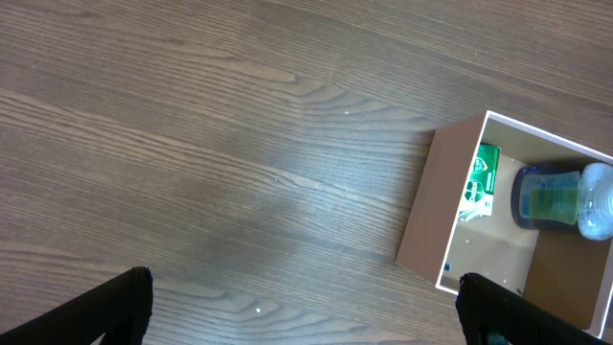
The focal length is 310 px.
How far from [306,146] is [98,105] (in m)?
0.26

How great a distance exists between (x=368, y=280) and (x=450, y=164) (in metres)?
0.17

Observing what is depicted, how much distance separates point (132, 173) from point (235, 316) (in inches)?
8.38

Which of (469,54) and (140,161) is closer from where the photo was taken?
(140,161)

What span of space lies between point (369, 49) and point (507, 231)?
30.8cm

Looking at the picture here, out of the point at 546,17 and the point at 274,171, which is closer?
the point at 274,171

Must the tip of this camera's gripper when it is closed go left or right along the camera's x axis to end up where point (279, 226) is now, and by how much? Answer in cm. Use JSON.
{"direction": "left", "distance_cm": 3.4}

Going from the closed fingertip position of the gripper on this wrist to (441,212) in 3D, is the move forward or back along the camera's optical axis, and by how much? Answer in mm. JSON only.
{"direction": "forward", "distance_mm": 238}

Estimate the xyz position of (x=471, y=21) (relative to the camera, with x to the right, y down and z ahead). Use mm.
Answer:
(229, -212, 430)

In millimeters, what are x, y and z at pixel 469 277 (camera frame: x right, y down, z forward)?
(48, 31, 91)

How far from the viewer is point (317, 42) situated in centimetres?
40.6

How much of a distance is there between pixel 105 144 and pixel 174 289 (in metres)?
0.19

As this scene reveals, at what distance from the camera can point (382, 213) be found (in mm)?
403

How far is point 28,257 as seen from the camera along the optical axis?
1.170ft

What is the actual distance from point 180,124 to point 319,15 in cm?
22.8

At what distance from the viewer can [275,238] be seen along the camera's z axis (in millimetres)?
387

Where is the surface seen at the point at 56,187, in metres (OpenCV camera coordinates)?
(-0.297, 0.016, 0.364)

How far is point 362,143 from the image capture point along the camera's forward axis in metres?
0.41

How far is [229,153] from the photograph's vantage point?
387mm

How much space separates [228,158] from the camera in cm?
38.6

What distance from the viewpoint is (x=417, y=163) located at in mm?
411

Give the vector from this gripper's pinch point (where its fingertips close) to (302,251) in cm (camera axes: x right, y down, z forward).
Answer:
(-0.6, 6.4, 29.4)

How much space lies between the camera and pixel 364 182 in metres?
0.40

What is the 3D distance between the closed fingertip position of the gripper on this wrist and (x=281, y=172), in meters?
0.30

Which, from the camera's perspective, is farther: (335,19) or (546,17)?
(546,17)
